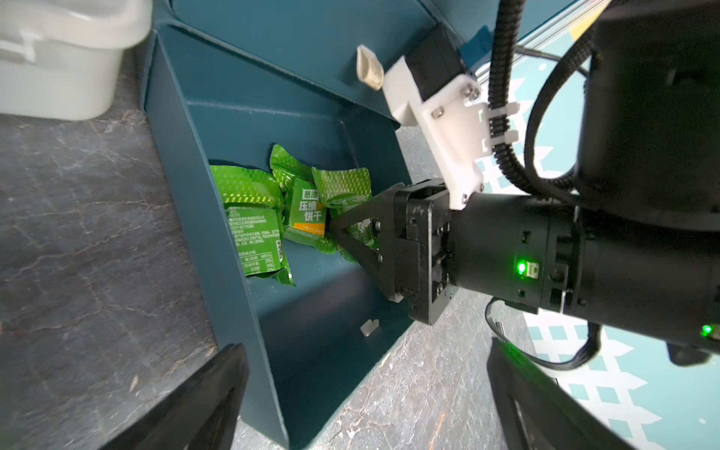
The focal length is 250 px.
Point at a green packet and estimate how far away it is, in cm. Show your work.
Location: (248, 188)
Edges: (241, 167), (278, 281)
Apparent span = sqrt((278 - 241)^2 + (281 - 167)^2) = 120 px
Physical span: about 8.0 cm
Depth = focal length * physical span / apparent span = 250 * 8.0 / 120 = 16.7 cm
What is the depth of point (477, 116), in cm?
12.9
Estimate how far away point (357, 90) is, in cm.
16.8
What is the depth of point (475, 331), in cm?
39.0
